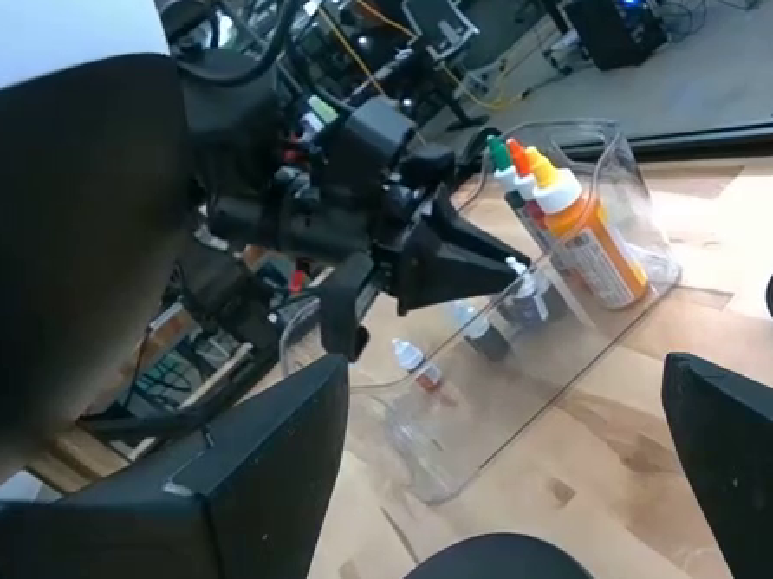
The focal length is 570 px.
> What would the small bottle at 612,273 measure tip to tip, in inches? No need to be exact. Reply in plain English.
4 in.
> Please check if the small bottle at 612,273's width goes beyond 0.6 in. (Y/N)
Y
> camera to the white cap at 558,196 distance pls
(Unit: inches) No need to be exact. Reply in plain English.
I'd say 14 in.
